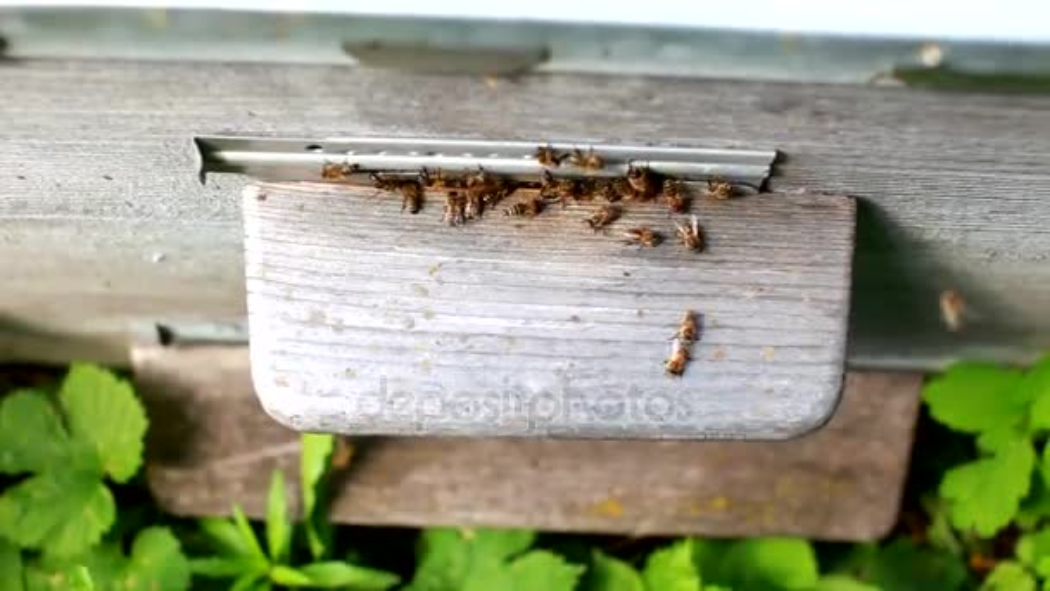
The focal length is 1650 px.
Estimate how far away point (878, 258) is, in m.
0.62
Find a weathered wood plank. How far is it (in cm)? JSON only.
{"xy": [536, 472], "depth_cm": 74.8}
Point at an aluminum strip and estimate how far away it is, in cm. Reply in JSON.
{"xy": [470, 158], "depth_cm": 54.4}
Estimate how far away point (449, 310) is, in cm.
55.2
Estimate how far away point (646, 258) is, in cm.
55.5
